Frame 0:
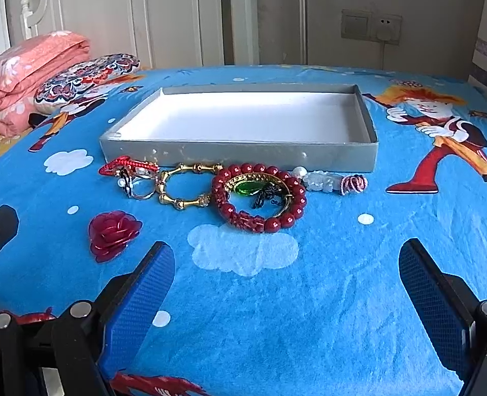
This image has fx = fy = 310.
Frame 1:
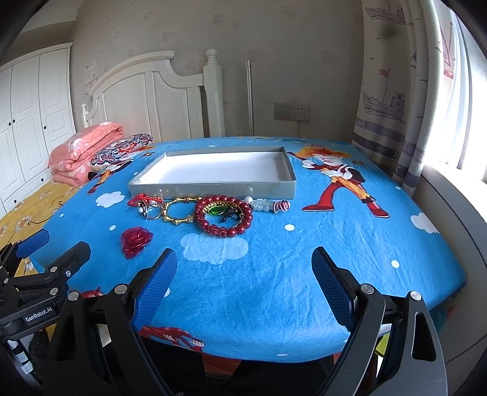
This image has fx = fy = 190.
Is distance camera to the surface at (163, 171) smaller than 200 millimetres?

No.

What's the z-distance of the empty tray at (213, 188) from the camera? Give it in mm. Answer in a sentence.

The camera is separated from the empty tray at (213, 188) by 285 millimetres.

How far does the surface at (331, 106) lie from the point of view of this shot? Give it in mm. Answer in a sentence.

The z-distance from the camera to the surface at (331, 106) is 739 millimetres.

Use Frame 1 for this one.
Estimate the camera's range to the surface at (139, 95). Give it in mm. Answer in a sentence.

By my estimate, the surface at (139, 95) is 943 millimetres from the camera.

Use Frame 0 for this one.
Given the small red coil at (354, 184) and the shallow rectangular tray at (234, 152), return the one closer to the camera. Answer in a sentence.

Checking the small red coil at (354, 184) against the shallow rectangular tray at (234, 152), the one with less depth is the small red coil.

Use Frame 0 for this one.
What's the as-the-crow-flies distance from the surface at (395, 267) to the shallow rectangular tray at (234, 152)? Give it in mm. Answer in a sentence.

In the real scene, the surface at (395, 267) and the shallow rectangular tray at (234, 152) are separated by 176 millimetres, point to point.

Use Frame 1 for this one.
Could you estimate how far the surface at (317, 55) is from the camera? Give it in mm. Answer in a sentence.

Seen from the camera, the surface at (317, 55) lies at a depth of 625 millimetres.

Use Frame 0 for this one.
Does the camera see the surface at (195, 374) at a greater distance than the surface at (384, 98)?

No.

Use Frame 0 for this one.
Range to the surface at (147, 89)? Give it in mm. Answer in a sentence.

The camera's distance to the surface at (147, 89) comes out to 548 millimetres.

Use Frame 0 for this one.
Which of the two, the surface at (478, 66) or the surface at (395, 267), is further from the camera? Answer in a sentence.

For the surface at (478, 66) versus the surface at (395, 267), the deeper object is the surface at (478, 66).

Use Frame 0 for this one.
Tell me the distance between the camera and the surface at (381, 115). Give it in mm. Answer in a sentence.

Looking through the camera, the surface at (381, 115) is about 382 millimetres away.

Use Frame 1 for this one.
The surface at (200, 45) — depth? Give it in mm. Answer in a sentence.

Along the camera's viewing axis, the surface at (200, 45) is 735 millimetres out.

